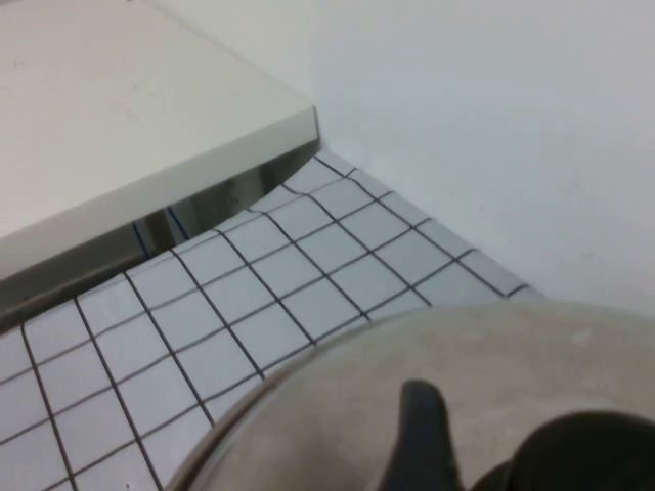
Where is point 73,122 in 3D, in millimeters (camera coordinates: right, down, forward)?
(-245, -133, 609)

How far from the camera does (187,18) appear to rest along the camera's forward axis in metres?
0.774

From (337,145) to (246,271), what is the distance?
17.3 centimetres

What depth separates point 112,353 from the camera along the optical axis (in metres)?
0.433

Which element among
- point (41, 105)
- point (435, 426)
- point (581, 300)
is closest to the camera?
point (435, 426)

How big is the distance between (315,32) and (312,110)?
82mm

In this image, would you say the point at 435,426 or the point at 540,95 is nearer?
the point at 435,426

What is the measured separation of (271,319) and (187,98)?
0.295m

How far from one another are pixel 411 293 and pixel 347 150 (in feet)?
0.612

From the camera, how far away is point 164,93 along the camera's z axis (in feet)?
2.102

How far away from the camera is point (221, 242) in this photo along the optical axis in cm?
51.4

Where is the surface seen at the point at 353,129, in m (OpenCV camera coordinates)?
(0.025, -0.115, 0.551)

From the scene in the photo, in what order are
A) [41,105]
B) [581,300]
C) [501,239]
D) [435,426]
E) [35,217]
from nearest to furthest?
[435,426], [581,300], [501,239], [35,217], [41,105]

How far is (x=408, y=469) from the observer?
8.6 centimetres

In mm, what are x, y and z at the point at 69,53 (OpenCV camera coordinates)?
(-307, -246, 751)

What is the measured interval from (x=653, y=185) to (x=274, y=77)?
41.6 cm

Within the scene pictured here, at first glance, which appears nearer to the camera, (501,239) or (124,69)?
(501,239)

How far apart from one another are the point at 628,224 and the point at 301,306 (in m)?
0.218

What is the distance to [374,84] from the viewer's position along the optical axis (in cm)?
49.3

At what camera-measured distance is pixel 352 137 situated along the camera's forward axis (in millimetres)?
559

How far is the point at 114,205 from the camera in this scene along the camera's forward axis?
0.515m

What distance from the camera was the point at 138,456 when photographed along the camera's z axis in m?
0.368

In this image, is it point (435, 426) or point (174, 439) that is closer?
point (435, 426)
